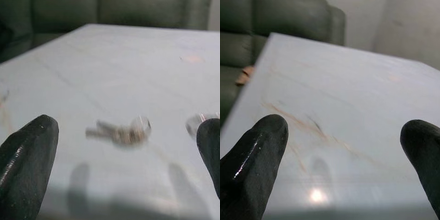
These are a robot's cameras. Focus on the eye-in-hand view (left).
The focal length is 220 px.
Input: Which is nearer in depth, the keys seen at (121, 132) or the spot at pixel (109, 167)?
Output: The spot at pixel (109, 167)
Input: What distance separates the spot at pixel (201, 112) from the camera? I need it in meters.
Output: 0.286 m
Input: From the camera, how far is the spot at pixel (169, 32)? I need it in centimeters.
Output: 80.2 cm
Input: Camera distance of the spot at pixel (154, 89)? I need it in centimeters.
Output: 35.7 cm
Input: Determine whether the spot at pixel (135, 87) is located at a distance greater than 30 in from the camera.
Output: No
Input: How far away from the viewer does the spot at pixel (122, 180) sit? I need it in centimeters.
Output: 18.7 cm
